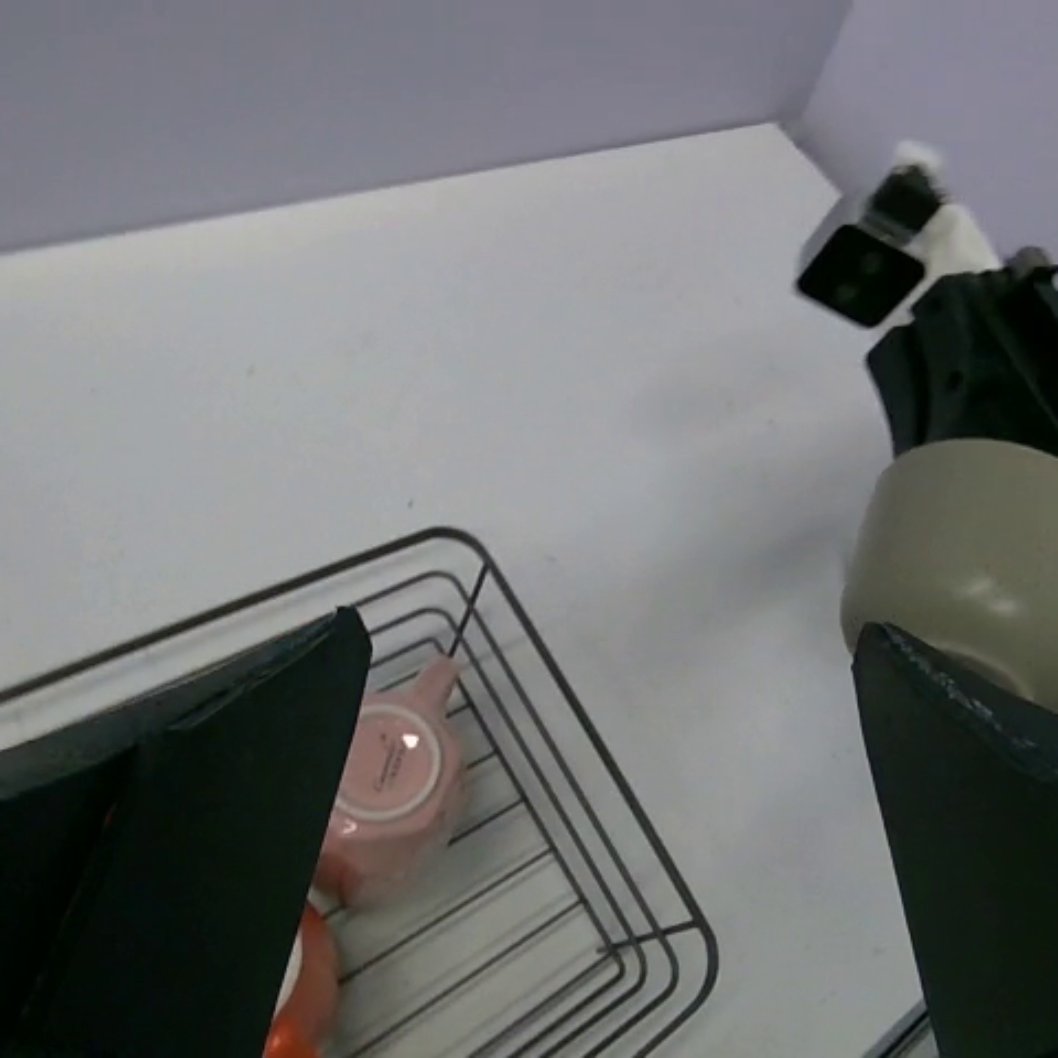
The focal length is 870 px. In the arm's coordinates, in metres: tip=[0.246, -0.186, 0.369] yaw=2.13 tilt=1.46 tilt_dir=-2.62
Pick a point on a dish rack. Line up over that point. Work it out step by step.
Dish rack: at (554, 935)
Spot straight below the gripper: (429, 934)
Error right in the picture ~ 0.065 m
Error up in the picture ~ 0.003 m
Picture right, in the arm's axes = (cos(yaw), sin(yaw)) = (cos(2.13), sin(2.13)) = (-0.531, 0.848)
Picture up, in the arm's axes = (-sin(yaw), cos(yaw)) = (-0.848, -0.531)
Move = error right * picture right + error up * picture up = 0.065 * (-0.531, 0.848) + 0.003 * (-0.848, -0.531) = (-0.037, 0.054) m
Target = tip + move = (0.246, -0.186) + (-0.037, 0.054) = (0.209, -0.132) m
Length of the move = sqrt((-0.037)**2 + 0.054**2) = 0.065 m
Lined up before moving (within 0.02 m)? 0.065 >= 0.02, so no
